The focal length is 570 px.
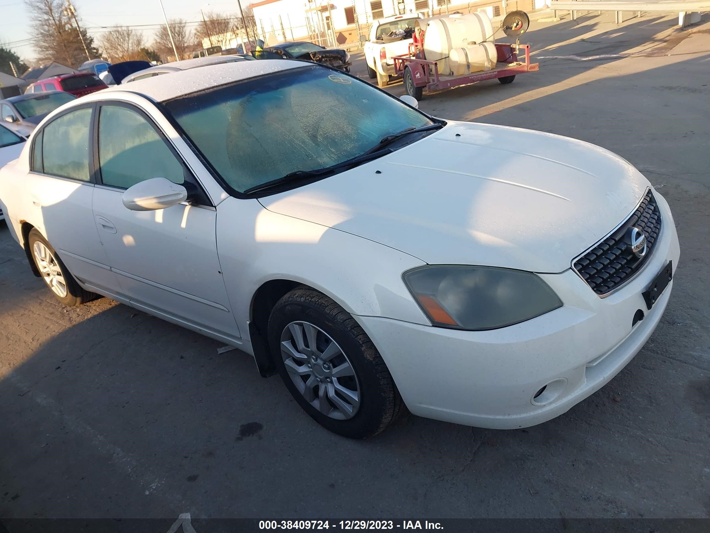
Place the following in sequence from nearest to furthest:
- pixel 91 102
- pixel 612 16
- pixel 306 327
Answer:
pixel 306 327, pixel 91 102, pixel 612 16

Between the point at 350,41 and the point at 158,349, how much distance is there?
159 ft

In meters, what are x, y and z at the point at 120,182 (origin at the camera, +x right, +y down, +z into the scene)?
(-1.45, -0.52, 3.52)

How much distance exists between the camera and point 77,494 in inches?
110

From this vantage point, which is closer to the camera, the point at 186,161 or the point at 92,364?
the point at 186,161

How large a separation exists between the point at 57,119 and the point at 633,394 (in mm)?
4178

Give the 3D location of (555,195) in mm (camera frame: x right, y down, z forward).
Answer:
(904, -319, 2572)

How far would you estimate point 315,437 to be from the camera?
2.87m

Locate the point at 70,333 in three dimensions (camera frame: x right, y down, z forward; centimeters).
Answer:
(-224, 53, 448)

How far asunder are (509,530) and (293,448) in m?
1.11

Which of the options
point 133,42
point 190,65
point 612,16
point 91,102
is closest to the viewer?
point 91,102

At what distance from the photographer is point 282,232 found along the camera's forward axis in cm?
263

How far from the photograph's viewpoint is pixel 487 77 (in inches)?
457

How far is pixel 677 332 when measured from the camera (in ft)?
10.2

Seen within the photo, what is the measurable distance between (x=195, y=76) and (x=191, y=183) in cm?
99

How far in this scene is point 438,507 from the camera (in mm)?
2340

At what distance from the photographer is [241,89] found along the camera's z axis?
3.41 meters

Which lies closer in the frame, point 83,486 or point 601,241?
point 601,241

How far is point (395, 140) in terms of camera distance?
3.39m

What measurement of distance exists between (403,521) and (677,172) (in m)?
4.66

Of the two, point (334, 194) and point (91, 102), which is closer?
point (334, 194)

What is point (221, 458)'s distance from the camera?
2.85 metres

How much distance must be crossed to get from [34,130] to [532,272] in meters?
4.03
